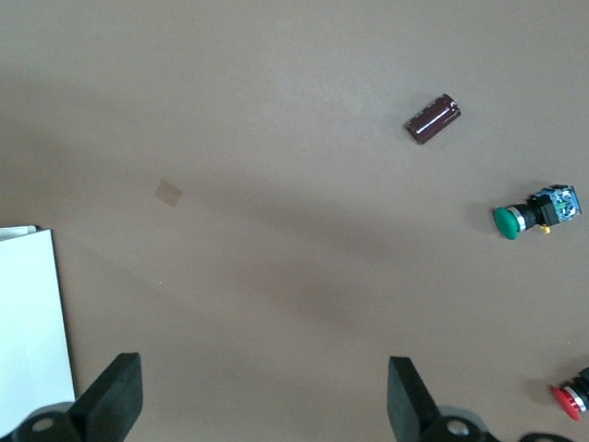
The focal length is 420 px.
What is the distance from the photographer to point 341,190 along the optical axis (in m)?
0.491

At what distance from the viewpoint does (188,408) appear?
565 mm

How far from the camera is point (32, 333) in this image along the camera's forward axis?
0.494 metres

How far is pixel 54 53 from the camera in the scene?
1.640 ft

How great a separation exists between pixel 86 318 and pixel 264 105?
1.195 ft

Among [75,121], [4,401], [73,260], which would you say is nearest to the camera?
[4,401]

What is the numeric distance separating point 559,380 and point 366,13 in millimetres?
485

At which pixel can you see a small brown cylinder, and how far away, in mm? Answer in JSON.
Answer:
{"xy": [434, 117], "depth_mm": 442}

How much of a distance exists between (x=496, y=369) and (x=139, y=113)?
531mm

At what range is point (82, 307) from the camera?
0.556 m

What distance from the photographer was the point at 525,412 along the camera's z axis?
1.690 feet

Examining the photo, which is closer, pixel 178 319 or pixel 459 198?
pixel 459 198

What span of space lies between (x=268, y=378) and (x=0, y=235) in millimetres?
376

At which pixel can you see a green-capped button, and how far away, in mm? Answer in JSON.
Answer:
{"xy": [533, 214], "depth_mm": 448}

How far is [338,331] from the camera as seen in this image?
1.714 feet

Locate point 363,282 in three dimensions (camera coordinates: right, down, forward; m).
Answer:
(0.083, 0.074, 0.508)

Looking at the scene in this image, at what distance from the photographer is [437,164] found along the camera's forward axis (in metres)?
0.474

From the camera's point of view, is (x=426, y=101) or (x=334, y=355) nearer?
(x=426, y=101)

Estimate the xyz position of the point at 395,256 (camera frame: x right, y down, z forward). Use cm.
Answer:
(11.9, 4.2, 49.8)
